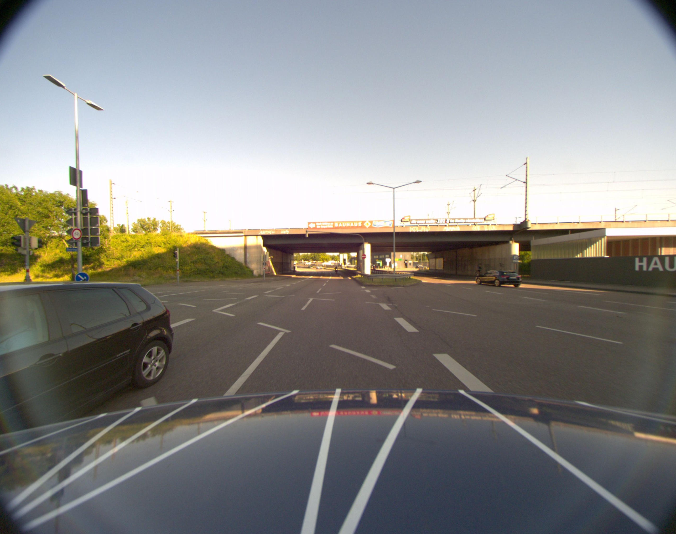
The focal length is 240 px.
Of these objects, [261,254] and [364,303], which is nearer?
[364,303]

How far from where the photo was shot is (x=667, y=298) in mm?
14024

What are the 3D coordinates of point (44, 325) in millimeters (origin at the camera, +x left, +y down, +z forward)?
(2704, 541, 2202)

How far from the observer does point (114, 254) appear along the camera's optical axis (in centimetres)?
3025

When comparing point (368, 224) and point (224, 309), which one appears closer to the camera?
point (224, 309)

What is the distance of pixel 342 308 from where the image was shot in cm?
952

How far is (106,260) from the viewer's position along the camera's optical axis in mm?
29857

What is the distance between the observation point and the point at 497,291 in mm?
16709

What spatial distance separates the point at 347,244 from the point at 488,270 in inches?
871

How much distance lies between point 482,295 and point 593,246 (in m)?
17.6

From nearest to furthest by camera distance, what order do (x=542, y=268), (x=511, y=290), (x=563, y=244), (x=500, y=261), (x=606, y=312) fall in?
(x=606, y=312) < (x=511, y=290) < (x=563, y=244) < (x=542, y=268) < (x=500, y=261)

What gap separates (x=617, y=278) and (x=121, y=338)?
31.9 metres

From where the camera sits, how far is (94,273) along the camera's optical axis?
26.9 meters

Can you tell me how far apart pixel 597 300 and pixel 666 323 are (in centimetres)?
664

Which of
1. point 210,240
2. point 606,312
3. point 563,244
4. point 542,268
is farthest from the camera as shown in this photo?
point 210,240

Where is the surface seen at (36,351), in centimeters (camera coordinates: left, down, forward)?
(264, 74, 209)

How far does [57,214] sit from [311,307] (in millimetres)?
24887

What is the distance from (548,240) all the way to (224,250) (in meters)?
41.9

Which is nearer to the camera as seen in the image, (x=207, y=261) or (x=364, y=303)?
(x=364, y=303)

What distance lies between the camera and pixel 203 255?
31.5m

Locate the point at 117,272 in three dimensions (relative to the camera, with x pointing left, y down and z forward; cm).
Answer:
(2521, 63, 2735)

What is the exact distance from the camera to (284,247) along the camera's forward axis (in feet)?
145

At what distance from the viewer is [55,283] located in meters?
23.7
